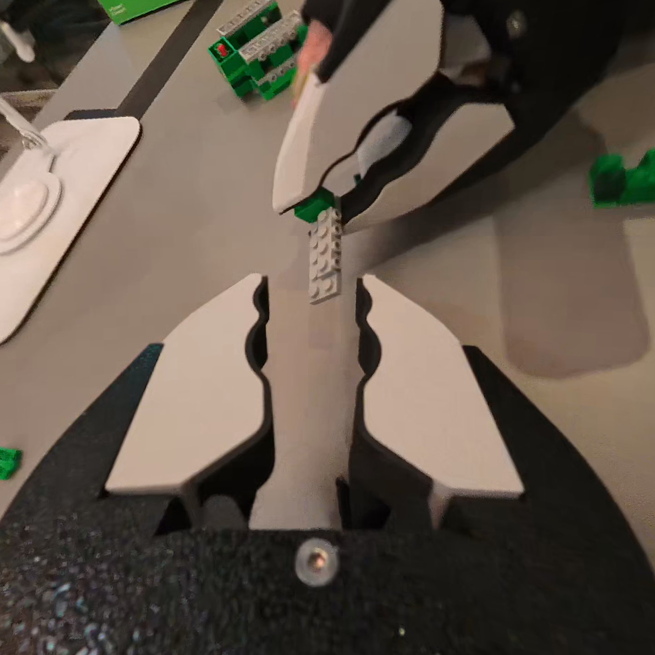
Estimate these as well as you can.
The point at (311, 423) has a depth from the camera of 16.7 centimetres.
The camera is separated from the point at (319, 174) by 14.3 centimetres.
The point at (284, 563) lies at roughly 5.1 centimetres from the camera.
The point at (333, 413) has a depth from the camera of 16.6 centimetres.
